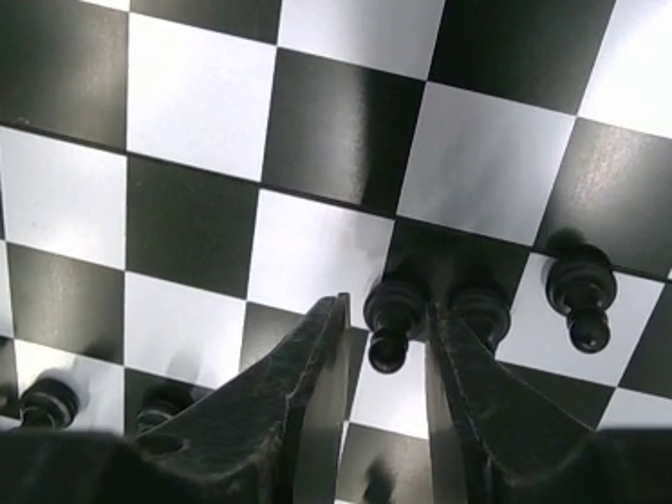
Query: Could you figure out which of the spot at column 141, row 289 and the spot at column 335, row 174 is farther away? Reply in plain English.
Result: The farther one is the spot at column 141, row 289.
Query: Of the two, the spot at column 524, row 44 and the spot at column 658, row 309, which one is farther back? Reply in plain English.
Result: Probably the spot at column 658, row 309.
Query: Find the depth of the spot at column 273, row 293. Reply in plain English.
Result: Estimated at 17.5 cm.
